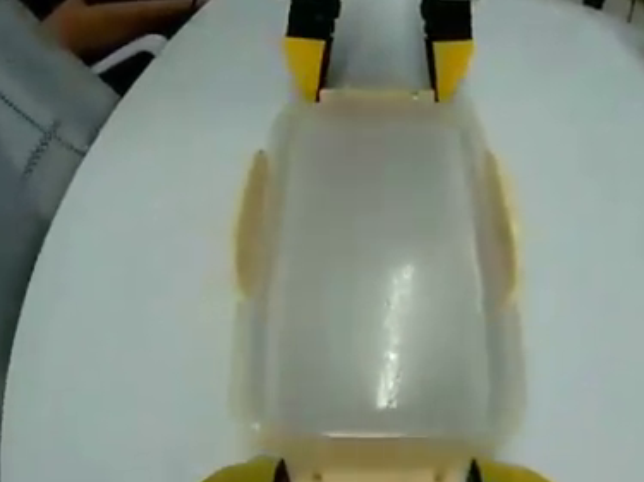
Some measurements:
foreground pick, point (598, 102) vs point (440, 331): point (440, 331)
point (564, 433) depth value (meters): 0.10
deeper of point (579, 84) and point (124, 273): point (579, 84)
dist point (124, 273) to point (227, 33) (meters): 0.24
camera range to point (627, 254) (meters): 0.14
